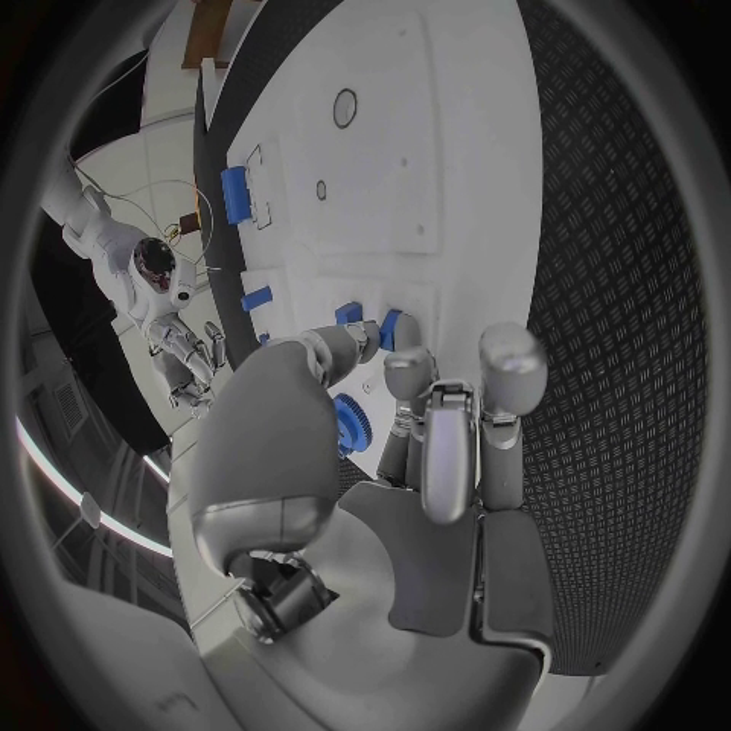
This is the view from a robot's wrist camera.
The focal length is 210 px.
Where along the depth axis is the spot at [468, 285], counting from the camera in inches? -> 4.3
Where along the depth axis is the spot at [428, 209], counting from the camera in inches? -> 4.2
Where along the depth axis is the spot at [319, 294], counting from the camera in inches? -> 7.7
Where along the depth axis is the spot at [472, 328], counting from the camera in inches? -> 4.6
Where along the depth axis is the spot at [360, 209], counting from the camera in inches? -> 5.3
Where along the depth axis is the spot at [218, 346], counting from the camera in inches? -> 9.5
